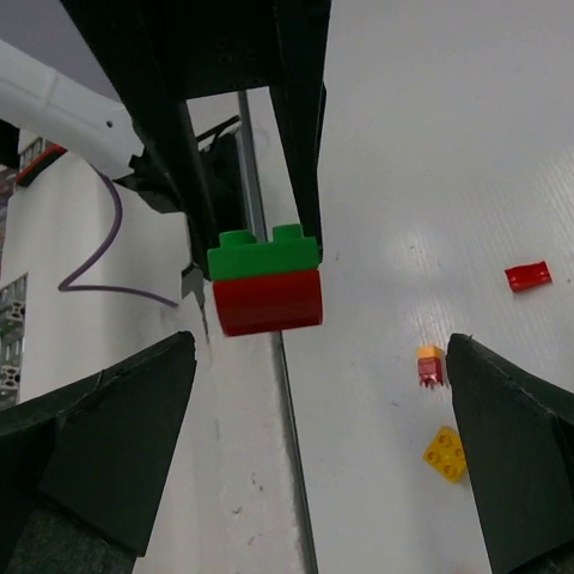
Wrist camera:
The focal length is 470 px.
Suppose the green studded plastic brick at 239,257 and the yellow brick at 444,455 were aligned directly in front of the lens, one behind the other. Which would hide the other, the green studded plastic brick at 239,257 or the yellow brick at 444,455? -> the green studded plastic brick
Does moving the green studded plastic brick at 239,257 rightward, as the camera sees it, eat into the gap between it and the yellow brick at 444,455? -> yes
If a depth image from this camera shows near things brighter, would the green studded plastic brick at 239,257 appear darker than the yellow brick at 444,455? -> no
If a tool sits on the left side of the yellow brick at 444,455 in the camera's view and pushes it sideways, will the yellow brick at 444,455 move away from the gripper? -> yes
